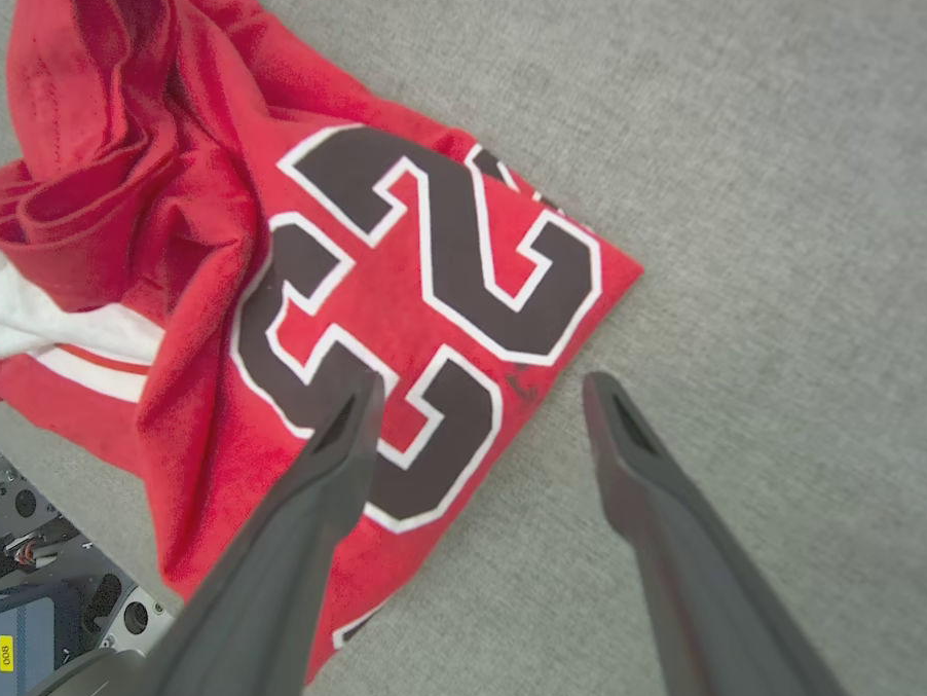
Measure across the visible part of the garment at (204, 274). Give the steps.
Real size ≈ 15.0 cm
Opposite edges: (16, 132), (478, 480)
Apparent size = sqrt((478 - 16)^2 + (480 - 132)^2) = 578 px
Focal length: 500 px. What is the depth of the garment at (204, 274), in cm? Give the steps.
Depth = focal length * real size / apparent size = 500 * 15.0 / 578 = 13.0 cm
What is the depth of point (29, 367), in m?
0.183
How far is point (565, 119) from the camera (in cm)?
15.4
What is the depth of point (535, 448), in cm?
15.2
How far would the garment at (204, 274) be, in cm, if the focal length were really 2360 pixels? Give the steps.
Depth = focal length * real size / apparent size = 2360 * 15.0 / 578 = 61.2 cm
